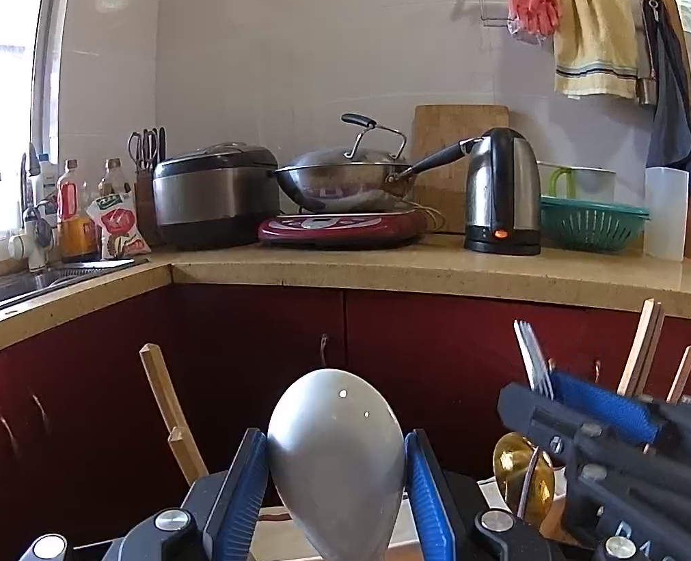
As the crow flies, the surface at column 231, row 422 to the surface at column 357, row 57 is 106.0 cm.
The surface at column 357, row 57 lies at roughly 114.6 cm from the camera.
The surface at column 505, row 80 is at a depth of 101.4 cm.
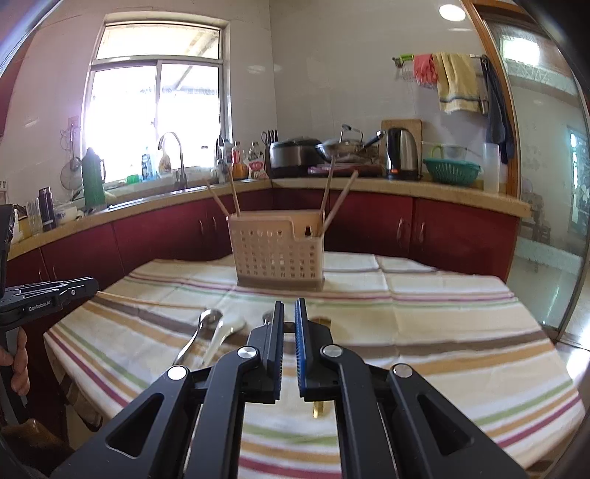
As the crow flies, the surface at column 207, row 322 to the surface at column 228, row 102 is 172.9 cm.
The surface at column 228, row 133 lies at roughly 155.0 cm from the camera.
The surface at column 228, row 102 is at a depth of 144.6 cm.
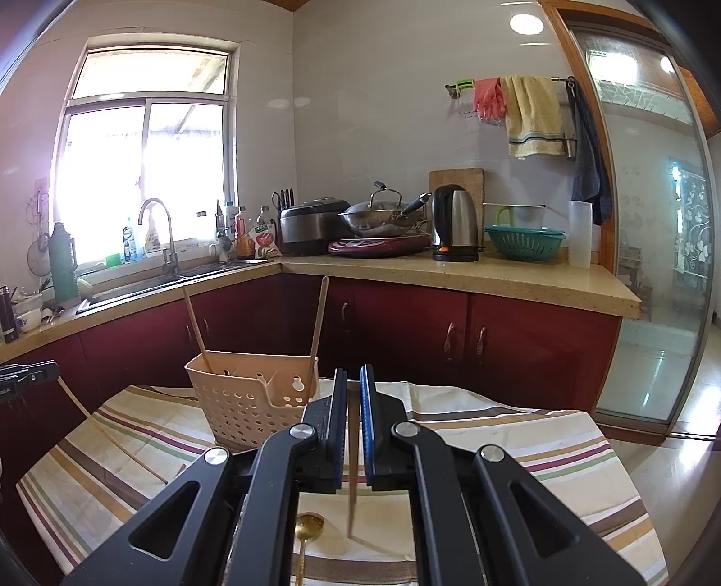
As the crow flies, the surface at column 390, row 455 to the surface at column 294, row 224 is 116.2 cm.
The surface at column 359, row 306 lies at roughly 84.6 cm from the camera.
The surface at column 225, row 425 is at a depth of 35.0 cm.
